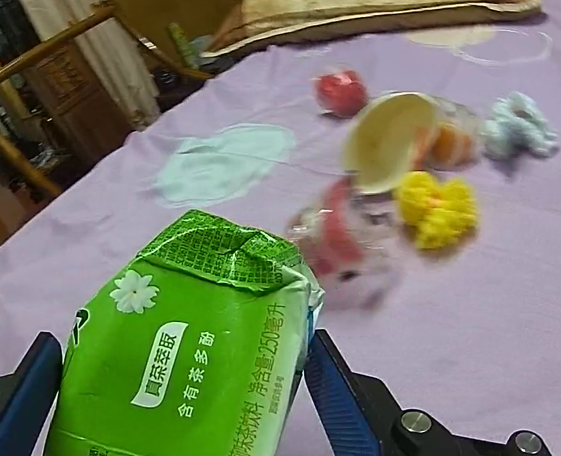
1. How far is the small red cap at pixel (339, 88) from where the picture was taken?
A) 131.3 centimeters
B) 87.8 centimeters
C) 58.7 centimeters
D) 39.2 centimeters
D)
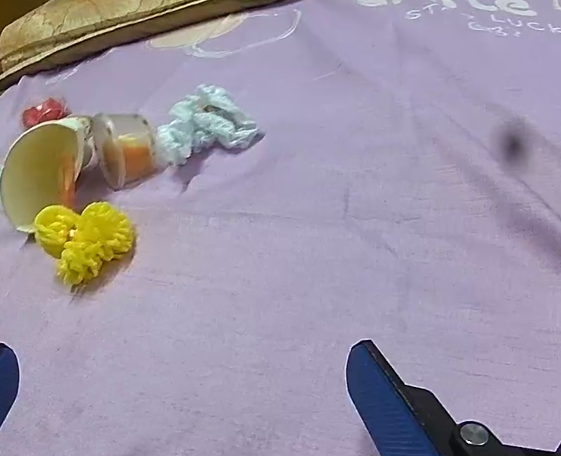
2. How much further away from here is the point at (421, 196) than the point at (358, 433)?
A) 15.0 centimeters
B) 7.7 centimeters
B)
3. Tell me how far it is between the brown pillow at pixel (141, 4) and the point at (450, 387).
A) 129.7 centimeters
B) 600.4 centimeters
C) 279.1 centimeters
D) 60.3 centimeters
D)
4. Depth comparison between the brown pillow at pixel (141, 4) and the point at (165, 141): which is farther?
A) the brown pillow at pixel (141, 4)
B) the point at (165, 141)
A)
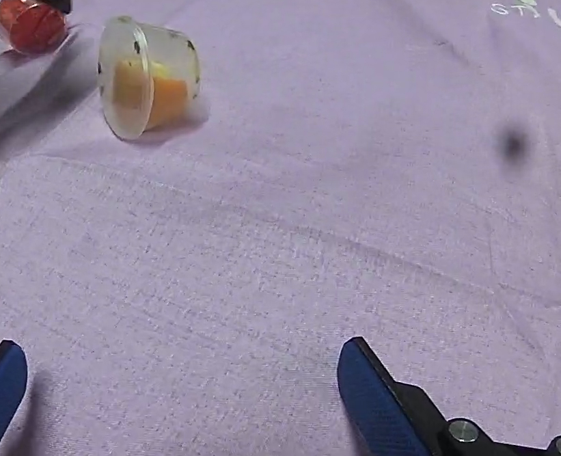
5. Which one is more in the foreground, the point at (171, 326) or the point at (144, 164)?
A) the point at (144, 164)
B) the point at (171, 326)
B)
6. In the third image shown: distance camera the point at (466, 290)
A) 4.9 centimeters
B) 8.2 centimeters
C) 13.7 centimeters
C)
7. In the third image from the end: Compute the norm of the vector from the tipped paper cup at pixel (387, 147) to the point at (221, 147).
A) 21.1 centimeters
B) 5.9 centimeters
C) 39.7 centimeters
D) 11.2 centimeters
A)
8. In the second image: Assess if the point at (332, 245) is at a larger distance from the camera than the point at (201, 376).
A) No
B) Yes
B)
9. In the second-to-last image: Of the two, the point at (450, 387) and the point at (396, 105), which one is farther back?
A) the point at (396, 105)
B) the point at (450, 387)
A)
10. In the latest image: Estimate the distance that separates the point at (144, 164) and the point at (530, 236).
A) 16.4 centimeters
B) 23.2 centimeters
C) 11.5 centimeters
A)
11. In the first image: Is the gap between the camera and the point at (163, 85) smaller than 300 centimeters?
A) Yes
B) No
A)
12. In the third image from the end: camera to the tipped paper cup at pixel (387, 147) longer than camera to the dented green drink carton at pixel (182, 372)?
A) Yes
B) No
A)
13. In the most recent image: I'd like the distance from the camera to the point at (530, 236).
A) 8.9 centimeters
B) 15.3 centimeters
B)
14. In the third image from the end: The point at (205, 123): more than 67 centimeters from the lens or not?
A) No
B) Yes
A)
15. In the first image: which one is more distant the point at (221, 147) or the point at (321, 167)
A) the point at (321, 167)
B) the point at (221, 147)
B)
